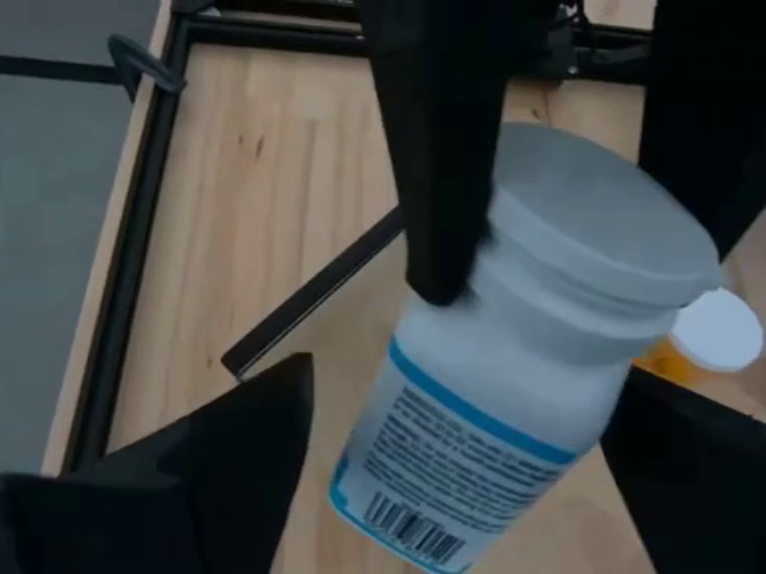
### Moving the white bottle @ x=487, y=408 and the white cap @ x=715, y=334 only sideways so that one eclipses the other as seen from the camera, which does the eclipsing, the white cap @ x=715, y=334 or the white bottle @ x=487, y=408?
the white bottle

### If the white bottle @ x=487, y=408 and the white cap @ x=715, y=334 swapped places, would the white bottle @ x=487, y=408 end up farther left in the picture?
no

